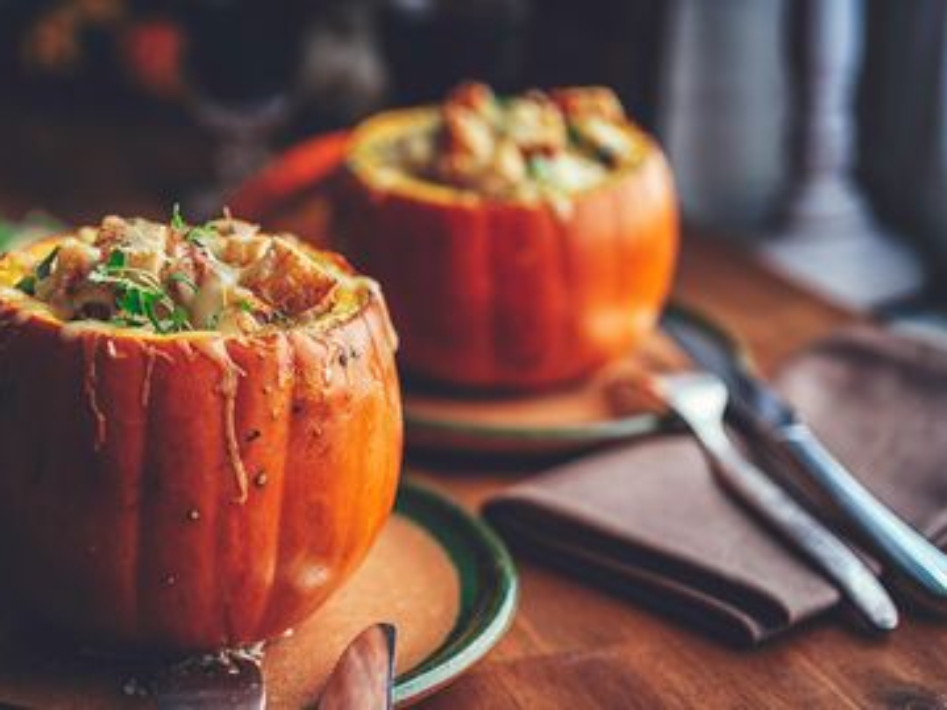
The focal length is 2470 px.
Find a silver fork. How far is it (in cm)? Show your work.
Position in the image: (772, 495)
Edges: (664, 377), (893, 627)
Span in the image = √((893 − 664)² + (627 − 377)²) = 339 px
Real span ≈ 13.9 cm
Distance = focal length × real span ÷ span in the image = 2470 × 13.9 ÷ 339 = 101.3 cm
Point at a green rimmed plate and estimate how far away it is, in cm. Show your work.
Position in the image: (553, 406)
Edges: (409, 440), (740, 351)
Span in the image = √((740 − 409)² + (440 − 351)²) = 343 px
Real span ≈ 15.7 cm
Distance = focal length × real span ÷ span in the image = 2470 × 15.7 ÷ 343 = 113.1 cm
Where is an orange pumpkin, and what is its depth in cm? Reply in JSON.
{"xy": [169, 466], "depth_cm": 86.8}
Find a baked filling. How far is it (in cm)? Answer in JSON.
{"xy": [185, 277], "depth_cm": 88.5}
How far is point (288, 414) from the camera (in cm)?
87.5
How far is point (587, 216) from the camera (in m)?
1.12
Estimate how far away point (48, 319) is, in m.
0.87
